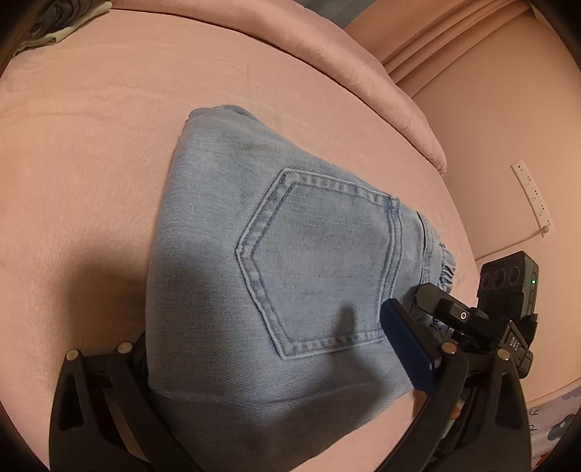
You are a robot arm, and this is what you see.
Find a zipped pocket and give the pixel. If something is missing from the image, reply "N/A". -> N/A
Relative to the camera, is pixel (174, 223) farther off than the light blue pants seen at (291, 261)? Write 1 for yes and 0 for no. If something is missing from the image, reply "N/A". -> 0
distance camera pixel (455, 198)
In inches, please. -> 39.2 inches
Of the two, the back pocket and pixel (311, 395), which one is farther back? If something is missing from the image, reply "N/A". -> the back pocket
